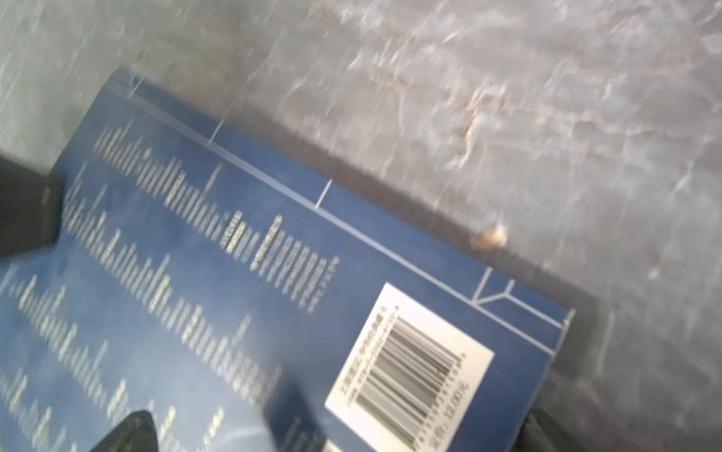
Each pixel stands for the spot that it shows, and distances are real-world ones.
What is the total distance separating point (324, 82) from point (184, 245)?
6.8 cm

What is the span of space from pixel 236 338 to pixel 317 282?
0.096 feet

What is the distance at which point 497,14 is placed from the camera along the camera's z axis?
0.120m

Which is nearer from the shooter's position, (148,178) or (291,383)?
(291,383)

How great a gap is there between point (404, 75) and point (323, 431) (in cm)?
9.5

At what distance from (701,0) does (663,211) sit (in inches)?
1.87

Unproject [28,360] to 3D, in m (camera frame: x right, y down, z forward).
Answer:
(-0.122, 0.046, 0.152)

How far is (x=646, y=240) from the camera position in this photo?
9.8cm

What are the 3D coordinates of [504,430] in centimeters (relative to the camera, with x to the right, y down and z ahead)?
(3.0, 4.0, 9.6)

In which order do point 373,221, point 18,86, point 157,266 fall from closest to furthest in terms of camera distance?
point 373,221 < point 157,266 < point 18,86

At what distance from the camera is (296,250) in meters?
0.122

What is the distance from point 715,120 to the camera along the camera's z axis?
0.097 metres

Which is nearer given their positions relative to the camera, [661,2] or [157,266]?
[661,2]

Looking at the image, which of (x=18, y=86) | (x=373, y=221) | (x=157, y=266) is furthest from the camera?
(x=18, y=86)

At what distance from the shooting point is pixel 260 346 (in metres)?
0.120

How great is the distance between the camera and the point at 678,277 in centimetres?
9.5

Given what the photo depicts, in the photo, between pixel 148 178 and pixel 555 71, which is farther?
pixel 148 178

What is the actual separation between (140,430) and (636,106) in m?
0.132

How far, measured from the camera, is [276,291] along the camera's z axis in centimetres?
12.1

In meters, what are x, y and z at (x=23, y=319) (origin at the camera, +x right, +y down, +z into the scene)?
(-0.129, 0.033, 0.157)

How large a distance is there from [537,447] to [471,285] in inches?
1.28

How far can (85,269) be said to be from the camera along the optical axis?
150mm

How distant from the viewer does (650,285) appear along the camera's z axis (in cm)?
9.7
